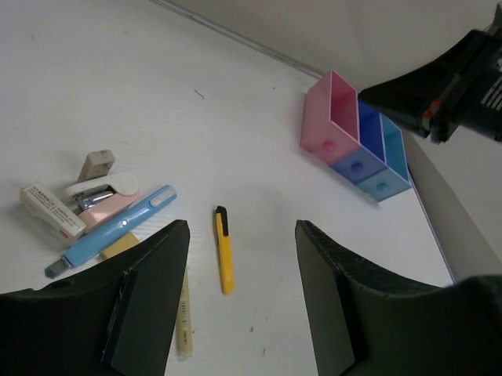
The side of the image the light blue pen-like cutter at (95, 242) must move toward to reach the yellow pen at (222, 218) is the right.
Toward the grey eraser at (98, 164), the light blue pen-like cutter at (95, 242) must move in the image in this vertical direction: up.
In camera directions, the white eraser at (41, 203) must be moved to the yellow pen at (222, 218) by 13.4 cm right, 2.3 cm down and 12.2 cm forward.
